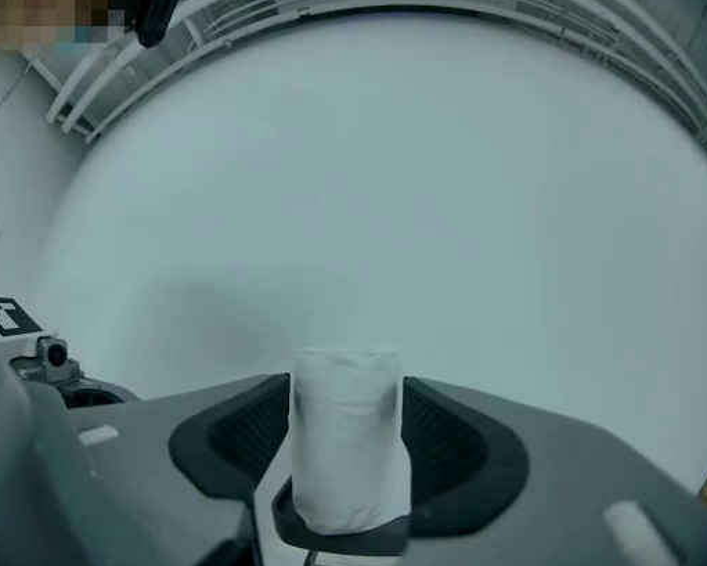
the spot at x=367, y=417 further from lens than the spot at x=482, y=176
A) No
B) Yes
A)
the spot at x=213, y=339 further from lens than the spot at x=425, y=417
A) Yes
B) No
A)
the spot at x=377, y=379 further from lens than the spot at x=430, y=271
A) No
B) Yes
A)
